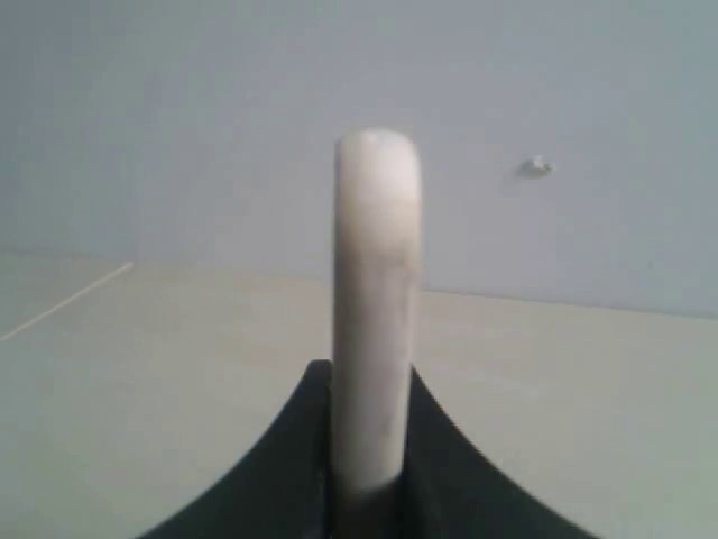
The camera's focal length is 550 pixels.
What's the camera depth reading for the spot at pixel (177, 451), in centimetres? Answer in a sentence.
It's about 39.7 centimetres away.

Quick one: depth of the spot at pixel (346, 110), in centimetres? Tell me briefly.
51.2 centimetres or so.

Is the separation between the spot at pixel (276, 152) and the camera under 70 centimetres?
Yes.

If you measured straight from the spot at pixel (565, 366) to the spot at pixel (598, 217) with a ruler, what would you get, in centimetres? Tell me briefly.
Around 12.4 centimetres, point to point.

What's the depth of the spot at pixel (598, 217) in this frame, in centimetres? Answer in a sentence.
It's 45.0 centimetres away.

